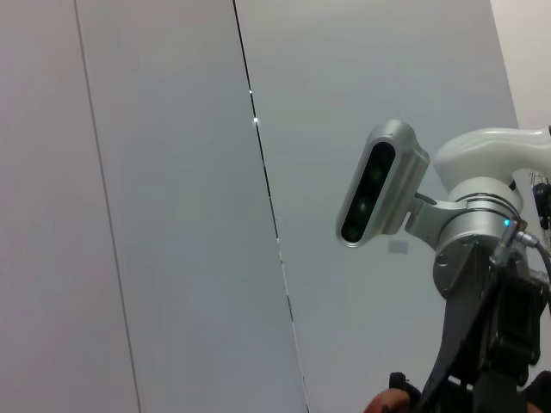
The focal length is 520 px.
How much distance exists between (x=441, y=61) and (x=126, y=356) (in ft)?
1.90

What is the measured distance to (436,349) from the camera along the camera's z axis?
2.594ft

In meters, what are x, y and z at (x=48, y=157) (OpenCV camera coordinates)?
(-0.195, -0.045, 0.467)

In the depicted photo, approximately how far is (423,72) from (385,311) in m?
0.36

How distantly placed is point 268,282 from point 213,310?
0.17m

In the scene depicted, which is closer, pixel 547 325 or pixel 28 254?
pixel 28 254

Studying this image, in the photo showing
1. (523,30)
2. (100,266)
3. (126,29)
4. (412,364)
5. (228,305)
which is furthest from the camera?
(523,30)

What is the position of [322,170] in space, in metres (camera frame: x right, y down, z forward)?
(0.084, -0.061, 0.835)

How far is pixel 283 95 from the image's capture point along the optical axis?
84.2 cm

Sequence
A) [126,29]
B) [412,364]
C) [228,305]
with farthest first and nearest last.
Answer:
[412,364] > [228,305] > [126,29]

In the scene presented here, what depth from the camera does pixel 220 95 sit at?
2.551 feet

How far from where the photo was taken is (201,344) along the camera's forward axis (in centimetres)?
62.6

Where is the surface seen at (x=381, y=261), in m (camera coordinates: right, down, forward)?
(0.174, 0.083, 0.818)

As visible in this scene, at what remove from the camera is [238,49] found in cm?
85.2

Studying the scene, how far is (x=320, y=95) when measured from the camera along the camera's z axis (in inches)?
32.41

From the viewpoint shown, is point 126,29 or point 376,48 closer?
point 126,29

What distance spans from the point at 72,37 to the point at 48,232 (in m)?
0.20

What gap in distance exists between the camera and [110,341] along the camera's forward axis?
494 millimetres

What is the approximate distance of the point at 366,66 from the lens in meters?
0.80

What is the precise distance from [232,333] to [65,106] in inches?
14.10

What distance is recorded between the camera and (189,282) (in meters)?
0.63

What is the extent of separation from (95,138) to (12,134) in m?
0.10

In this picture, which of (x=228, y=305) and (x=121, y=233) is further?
(x=228, y=305)
